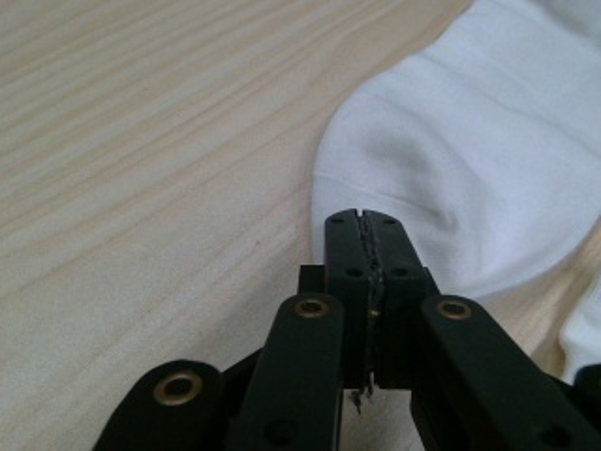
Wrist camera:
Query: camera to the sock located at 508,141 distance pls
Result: Around 12 cm.
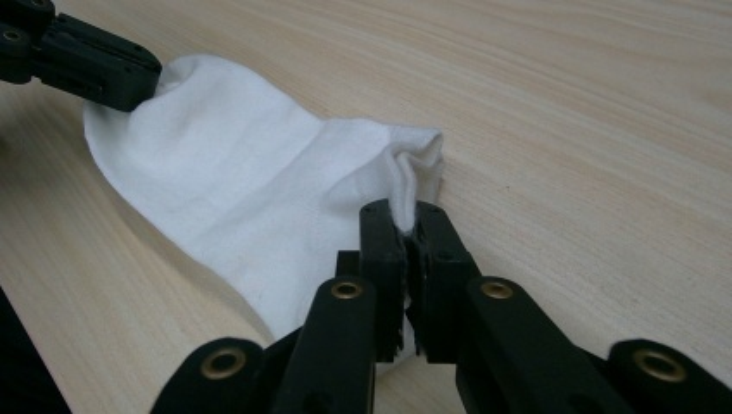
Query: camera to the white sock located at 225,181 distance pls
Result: Around 16 cm.
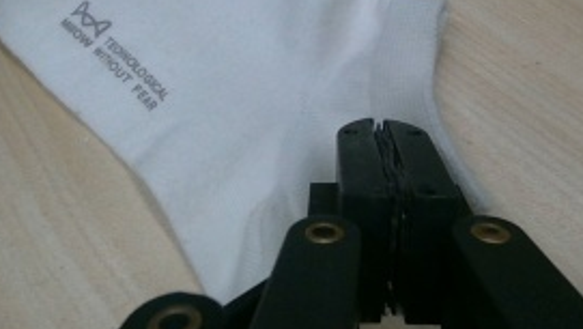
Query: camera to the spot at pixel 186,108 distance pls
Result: Around 13 cm.
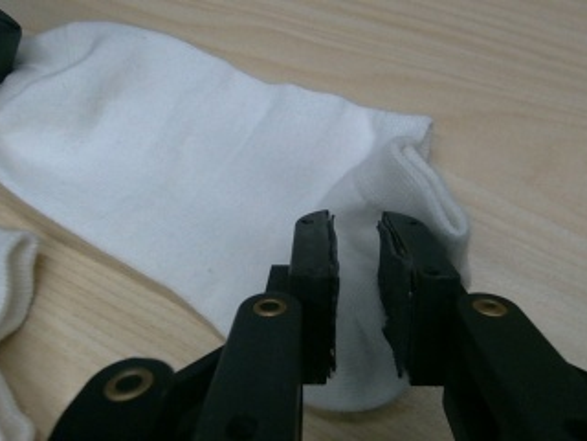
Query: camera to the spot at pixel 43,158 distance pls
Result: Around 13 cm.
